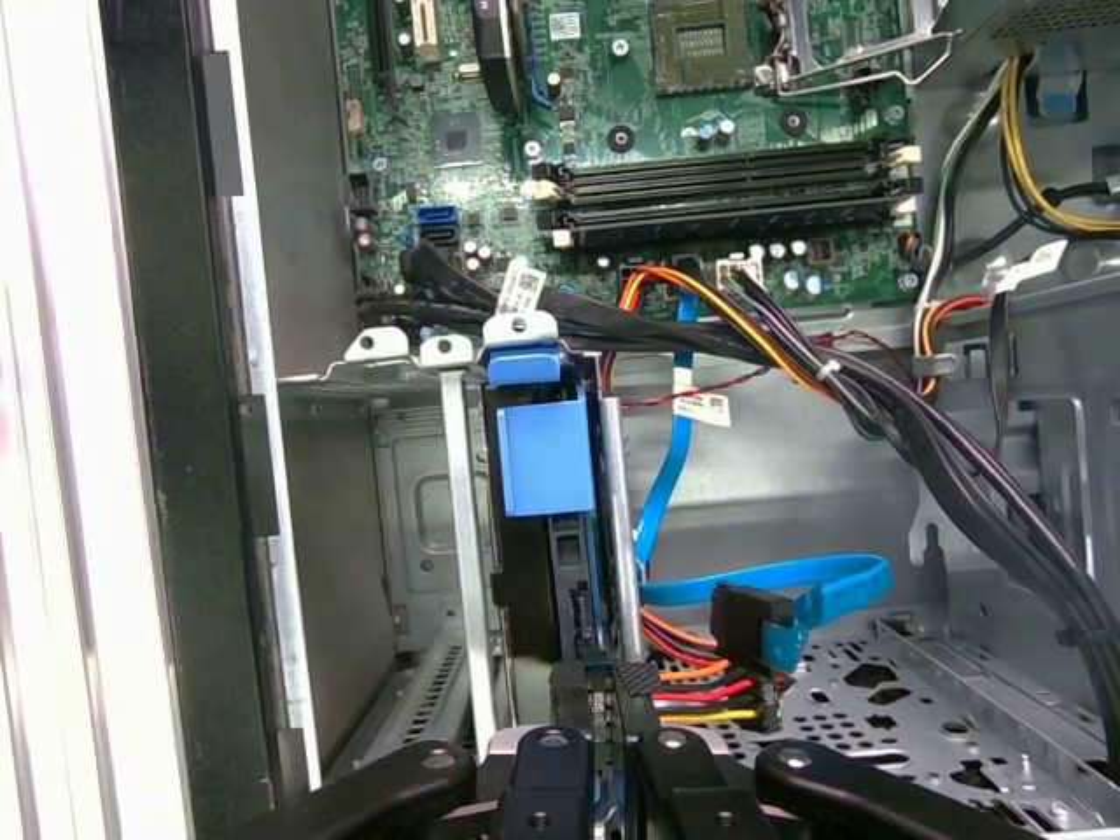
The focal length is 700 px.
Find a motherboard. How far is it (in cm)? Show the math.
Pixel: (597, 139)
Edges: (345, 153), (914, 153)
Size in the image = 914 - 345 = 569 px
Physical size ≈ 23.9 cm
Distance = focal length × physical size / size in the image = 700 × 23.9 / 569 = 29.4 cm
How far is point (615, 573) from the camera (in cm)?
17.6
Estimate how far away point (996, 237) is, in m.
0.305
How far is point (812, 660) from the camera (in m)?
0.299
